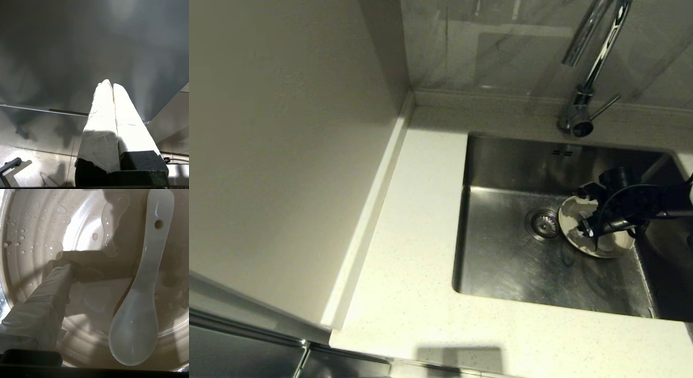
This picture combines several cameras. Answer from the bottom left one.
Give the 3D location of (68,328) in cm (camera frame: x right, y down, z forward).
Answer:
(-2.1, 3.8, 14.7)

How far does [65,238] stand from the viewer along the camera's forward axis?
124 millimetres

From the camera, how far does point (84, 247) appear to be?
0.126 metres

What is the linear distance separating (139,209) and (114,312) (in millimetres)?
84

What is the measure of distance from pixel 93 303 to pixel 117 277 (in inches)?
1.17

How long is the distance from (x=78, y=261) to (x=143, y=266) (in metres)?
0.049

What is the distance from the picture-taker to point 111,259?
12.8 centimetres

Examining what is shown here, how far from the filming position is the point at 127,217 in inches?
4.67

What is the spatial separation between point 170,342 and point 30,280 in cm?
13.2

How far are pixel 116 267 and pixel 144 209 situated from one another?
0.046 m

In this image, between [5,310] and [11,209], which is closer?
[11,209]

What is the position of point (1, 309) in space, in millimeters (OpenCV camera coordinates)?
(-79, 23, 155)

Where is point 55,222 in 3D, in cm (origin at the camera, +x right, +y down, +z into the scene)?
(-2.6, -4.1, 11.9)

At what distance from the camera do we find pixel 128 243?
0.124m

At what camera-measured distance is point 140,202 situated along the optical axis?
0.114 meters

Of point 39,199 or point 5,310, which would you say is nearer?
point 39,199

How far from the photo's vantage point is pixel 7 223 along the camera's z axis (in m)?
0.107

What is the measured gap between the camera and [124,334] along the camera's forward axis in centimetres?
13.4

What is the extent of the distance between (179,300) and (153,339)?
1.63 inches

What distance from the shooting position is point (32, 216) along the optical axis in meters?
0.112
